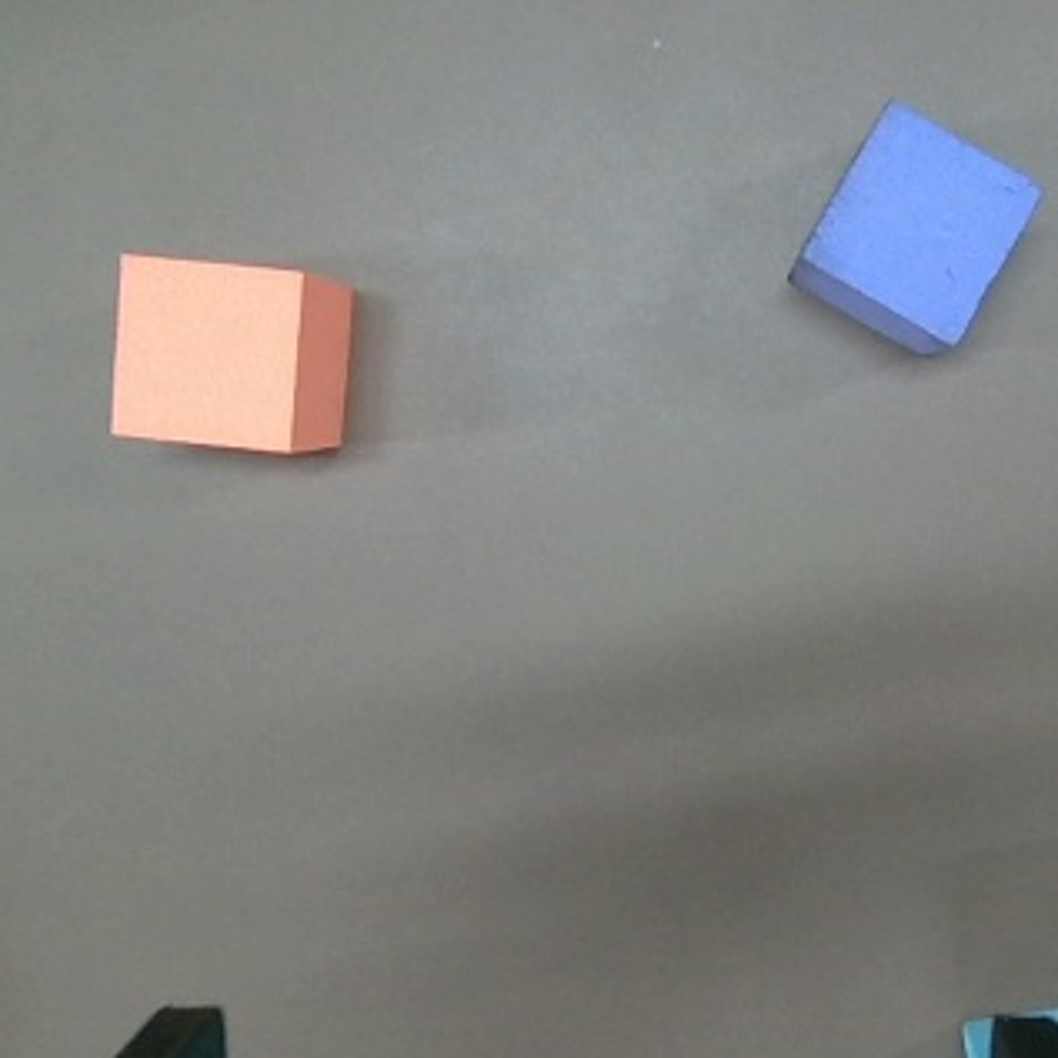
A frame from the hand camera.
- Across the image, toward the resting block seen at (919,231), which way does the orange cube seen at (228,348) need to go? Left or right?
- right
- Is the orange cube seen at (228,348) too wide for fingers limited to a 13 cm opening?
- no
